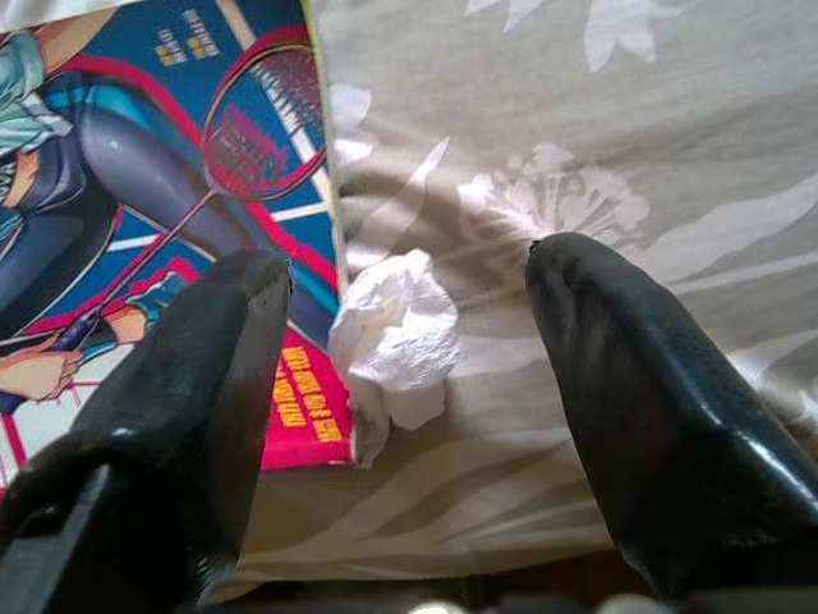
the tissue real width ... 0.030m
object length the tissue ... 0.046m
